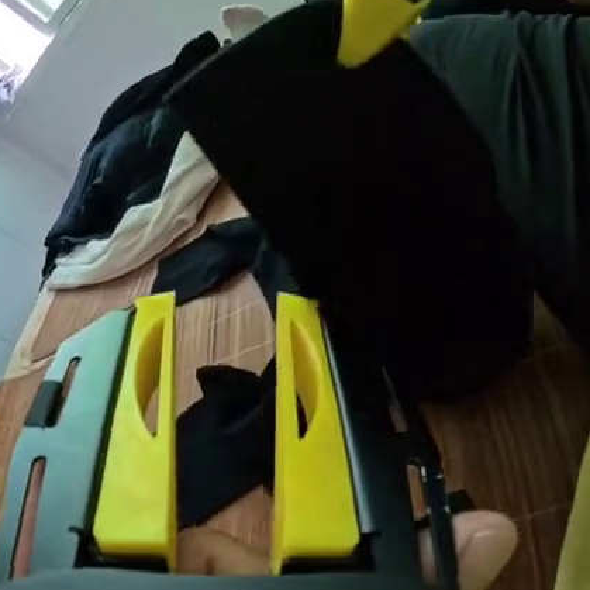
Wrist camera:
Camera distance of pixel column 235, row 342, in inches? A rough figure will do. 24 in
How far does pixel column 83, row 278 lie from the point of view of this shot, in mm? 1150 mm
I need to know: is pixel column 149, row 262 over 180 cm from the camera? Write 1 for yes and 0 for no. 0
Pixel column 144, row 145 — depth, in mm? 1114 mm
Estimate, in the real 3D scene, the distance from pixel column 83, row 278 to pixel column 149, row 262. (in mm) 363 mm
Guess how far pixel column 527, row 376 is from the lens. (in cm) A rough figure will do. 37 cm
